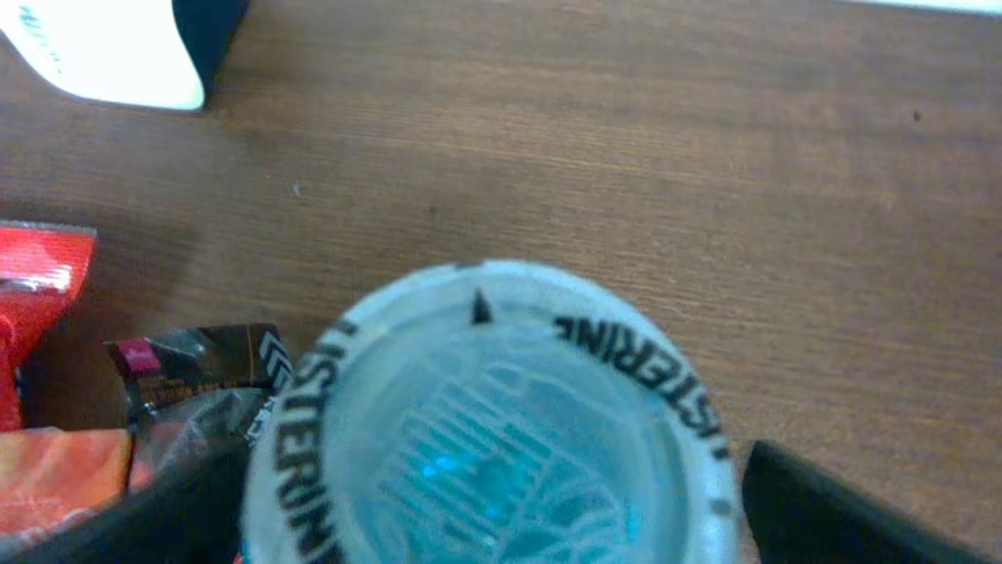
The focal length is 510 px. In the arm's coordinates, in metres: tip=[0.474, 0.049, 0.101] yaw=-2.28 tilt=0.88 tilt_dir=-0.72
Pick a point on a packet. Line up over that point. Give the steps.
Packet: at (47, 251)
Where the gripper would land: (495, 467)
Gap right in the picture ~ -0.178 m
Gap up in the picture ~ 0.086 m
Picture right, in the arm's axes = (cos(yaw), sin(yaw)) = (cos(-2.28), sin(-2.28)) = (-0.651, -0.759)
Picture up, in the arm's axes = (-sin(yaw), cos(yaw)) = (0.759, -0.651)
Move = gap right * picture right + gap up * picture up = -0.178 * (-0.651, -0.759) + 0.086 * (0.759, -0.651) = (0.181, 0.079) m
Target = tip + move = (0.474, 0.049) + (0.181, 0.079) = (0.655, 0.128) m
Length of the move = sqrt(0.181**2 + 0.079**2) = 0.197 m
Lined up already (within 0.02 m)? 0.197 >= 0.02, so no
